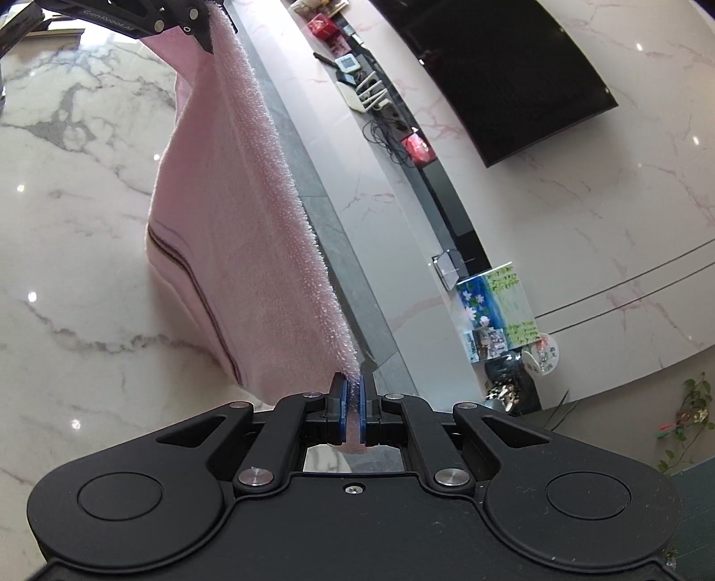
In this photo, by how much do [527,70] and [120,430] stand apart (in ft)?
5.41

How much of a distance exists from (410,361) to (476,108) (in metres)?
1.17

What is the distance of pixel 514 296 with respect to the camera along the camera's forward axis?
1.40m

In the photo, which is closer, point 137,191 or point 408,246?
point 137,191

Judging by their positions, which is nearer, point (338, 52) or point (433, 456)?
point (433, 456)

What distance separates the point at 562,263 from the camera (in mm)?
1266

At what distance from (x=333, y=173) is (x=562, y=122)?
1.05m

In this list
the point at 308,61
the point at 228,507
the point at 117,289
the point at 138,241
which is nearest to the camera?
the point at 228,507

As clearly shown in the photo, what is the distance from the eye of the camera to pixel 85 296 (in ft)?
0.93

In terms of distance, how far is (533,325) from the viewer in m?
1.38

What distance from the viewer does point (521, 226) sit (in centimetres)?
132.4

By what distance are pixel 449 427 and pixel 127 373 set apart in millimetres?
354

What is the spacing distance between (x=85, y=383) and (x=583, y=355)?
171.6 centimetres

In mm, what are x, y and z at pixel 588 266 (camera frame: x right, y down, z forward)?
(1019, -156, 1202)

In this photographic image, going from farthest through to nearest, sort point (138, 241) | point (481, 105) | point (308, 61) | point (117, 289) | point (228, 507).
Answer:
point (308, 61) → point (481, 105) → point (138, 241) → point (117, 289) → point (228, 507)

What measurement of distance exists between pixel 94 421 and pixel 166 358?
0.395 feet

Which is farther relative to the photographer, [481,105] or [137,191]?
[481,105]

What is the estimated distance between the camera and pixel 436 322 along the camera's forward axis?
1395 mm

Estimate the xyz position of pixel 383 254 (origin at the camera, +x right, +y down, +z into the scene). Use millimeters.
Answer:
(119, -207, 1446)

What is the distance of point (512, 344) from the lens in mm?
1443

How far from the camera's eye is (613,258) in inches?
44.50

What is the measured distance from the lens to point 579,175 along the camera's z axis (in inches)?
44.11

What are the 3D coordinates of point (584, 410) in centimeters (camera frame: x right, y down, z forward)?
(115.7, 55.3, 133.9)
